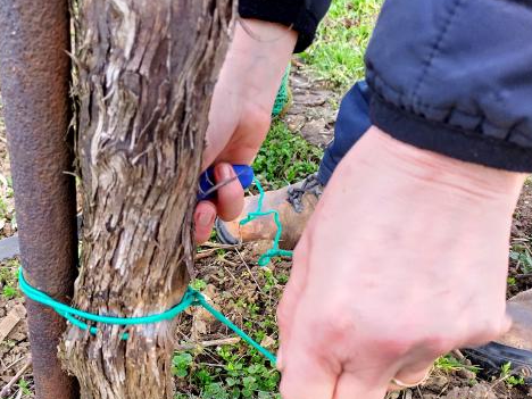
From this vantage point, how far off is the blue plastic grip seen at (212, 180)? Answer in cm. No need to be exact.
Looks like 55 cm.
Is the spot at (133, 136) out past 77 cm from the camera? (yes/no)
No
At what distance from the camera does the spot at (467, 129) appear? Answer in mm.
About 343 mm from the camera.
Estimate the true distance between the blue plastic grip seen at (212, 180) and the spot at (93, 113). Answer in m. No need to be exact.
About 0.18 m.
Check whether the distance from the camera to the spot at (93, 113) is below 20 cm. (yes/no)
No
